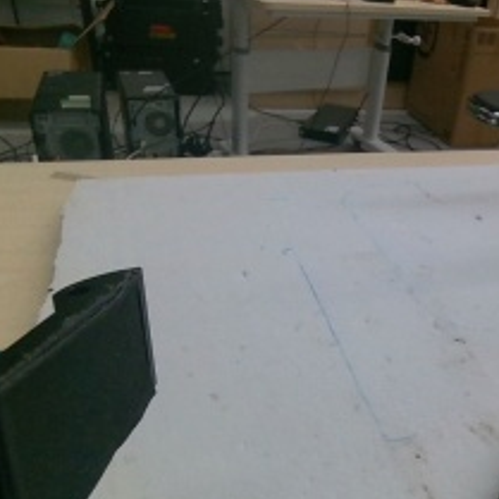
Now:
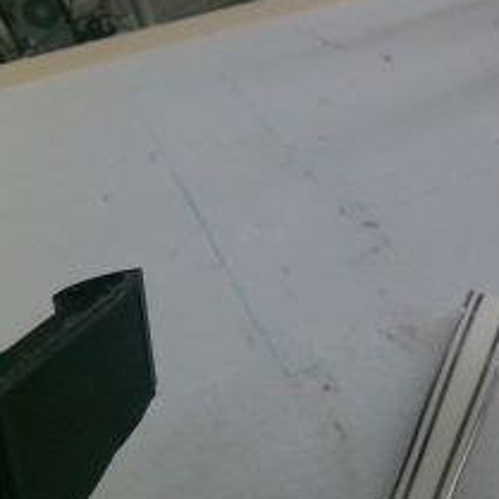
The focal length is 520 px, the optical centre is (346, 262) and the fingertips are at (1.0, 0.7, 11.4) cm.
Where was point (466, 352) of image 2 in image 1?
out of view
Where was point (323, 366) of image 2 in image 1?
[415, 439]
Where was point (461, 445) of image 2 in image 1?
out of view
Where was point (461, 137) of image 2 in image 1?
out of view
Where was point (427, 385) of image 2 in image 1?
out of view
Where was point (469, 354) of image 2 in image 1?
out of view
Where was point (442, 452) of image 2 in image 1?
out of view
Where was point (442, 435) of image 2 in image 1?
out of view
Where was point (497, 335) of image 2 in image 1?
out of view
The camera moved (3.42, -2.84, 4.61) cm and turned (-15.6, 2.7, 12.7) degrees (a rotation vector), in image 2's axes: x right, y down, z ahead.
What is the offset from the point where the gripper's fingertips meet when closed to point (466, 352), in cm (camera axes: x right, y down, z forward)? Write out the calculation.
In image 1: out of view, so can't triangulate
Estimated depth: about 15.4 cm
Right of the camera = (x - centre x) * depth / focal length = (466 - 346) * 15.4 / 520 = 3.6 cm
Down from the camera = (y - centre y) * depth / focal length = (352 - 262) * 15.4 / 520 = 2.7 cm
Offset = (right, down, depth) - fingertips = (3.6, 2.7, 15.4) - (1.0, 0.7, 11.4) = (2.6, 2.0, 4.0) cm
Between the fingers? no
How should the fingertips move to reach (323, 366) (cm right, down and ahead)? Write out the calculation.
In image 1: (415, 439)
Lens distortion: small
Corrected for the turn = (415, 439) rotated by (15.6, -2.7, -12.7) degrees = (408, 276)
Shift in y = 276 - 366 = -90 px
Pixels from centre = 276 - 262 = 14 px
Depth = (focal length * move down - pixels from centre * move ahead) / shift = (520 * (-2.84) - 14 * 4.61) / (-90) = (-1476.8 - 64.54) / (-90) = -1541.34 / (-90) = 17.1 cm
Right of the camera = (x - centre x) * depth / focal length = (323 - 346) * 17.1 / 520 = -0.8 cm
Down from the camera = (y - centre y) * depth / focal length = (366 - 262) * 17.1 / 520 = 3.4 cm
Offset = (right, down, depth) - fingertips = (-0.8, 3.4, 17.1) - (1.0, 0.7, 11.4) = (-1.8, 2.7, 5.7) cm
Between the fingers? no
